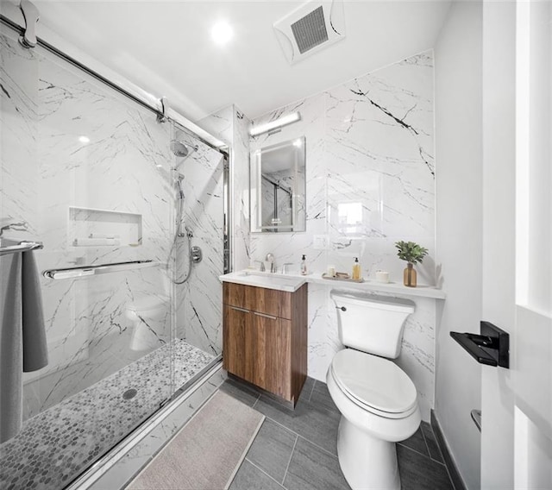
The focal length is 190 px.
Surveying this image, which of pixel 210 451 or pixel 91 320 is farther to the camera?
pixel 91 320

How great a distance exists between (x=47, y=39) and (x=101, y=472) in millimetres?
2292

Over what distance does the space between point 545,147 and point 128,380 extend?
2143 millimetres

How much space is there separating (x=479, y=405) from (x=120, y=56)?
106 inches

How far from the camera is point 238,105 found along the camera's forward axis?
1697mm

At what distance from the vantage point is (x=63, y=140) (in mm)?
1200

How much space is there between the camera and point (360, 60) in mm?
1270

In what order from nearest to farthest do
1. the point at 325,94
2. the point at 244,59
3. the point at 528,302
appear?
1. the point at 528,302
2. the point at 244,59
3. the point at 325,94

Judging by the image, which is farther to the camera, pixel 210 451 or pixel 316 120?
pixel 316 120

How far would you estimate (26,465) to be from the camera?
913 millimetres

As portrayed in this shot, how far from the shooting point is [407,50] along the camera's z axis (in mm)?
1202

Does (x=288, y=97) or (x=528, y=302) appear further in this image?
(x=288, y=97)

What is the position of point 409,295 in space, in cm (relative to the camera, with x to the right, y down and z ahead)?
(85, 32, 120)

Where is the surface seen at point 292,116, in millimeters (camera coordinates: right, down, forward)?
(143, -1087, 1599)

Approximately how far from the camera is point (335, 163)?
57.9 inches

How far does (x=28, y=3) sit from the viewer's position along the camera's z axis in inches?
31.8

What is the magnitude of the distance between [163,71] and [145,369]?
7.23ft

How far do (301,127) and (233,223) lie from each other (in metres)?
1.01

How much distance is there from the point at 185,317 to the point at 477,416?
2039mm

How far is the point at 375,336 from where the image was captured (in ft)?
3.87

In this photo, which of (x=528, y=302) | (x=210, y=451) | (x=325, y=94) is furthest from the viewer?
(x=325, y=94)

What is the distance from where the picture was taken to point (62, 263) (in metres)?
1.21

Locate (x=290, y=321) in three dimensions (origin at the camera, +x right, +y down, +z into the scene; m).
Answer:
(0.09, 0.50, 1.24)
